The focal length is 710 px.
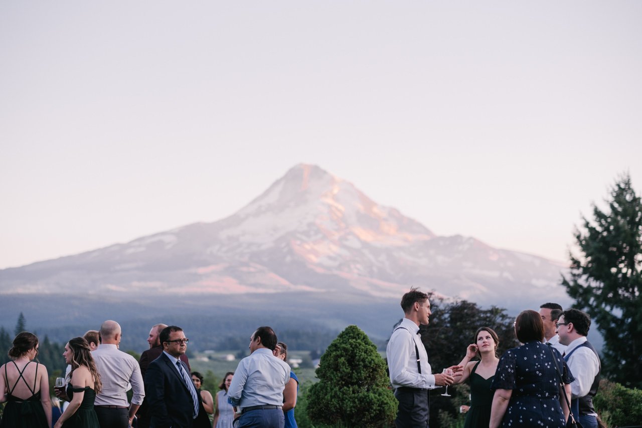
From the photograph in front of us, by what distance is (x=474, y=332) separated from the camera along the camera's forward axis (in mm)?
16812

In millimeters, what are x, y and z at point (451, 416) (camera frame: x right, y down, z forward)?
(2908, 4517, 15914)

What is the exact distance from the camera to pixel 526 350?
5723 millimetres

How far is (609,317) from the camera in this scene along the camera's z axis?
3031 centimetres

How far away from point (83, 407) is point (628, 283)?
2881 centimetres

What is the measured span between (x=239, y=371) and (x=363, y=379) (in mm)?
4570

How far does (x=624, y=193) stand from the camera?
3186 centimetres

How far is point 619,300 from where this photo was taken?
30.9 meters

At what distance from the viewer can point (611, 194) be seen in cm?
3192

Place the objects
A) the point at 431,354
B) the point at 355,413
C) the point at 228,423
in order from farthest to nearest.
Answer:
the point at 431,354
the point at 355,413
the point at 228,423

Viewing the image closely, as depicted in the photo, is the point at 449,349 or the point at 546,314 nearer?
the point at 546,314

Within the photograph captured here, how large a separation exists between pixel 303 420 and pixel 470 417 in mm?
8271

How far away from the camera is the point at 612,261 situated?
3136 centimetres

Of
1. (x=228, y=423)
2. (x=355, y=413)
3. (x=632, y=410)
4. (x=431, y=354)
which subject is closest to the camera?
(x=228, y=423)

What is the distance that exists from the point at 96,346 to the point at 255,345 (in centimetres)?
226

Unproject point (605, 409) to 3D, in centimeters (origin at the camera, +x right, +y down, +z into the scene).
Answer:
(525, 361, 1316)

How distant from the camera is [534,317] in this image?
229 inches

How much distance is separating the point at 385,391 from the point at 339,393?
2.37 ft

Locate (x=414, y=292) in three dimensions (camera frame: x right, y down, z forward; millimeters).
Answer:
(896, 754, 6859)

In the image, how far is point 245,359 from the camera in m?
6.68

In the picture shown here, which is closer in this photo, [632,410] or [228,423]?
[228,423]

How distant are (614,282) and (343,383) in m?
23.6

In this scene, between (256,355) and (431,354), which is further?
(431,354)
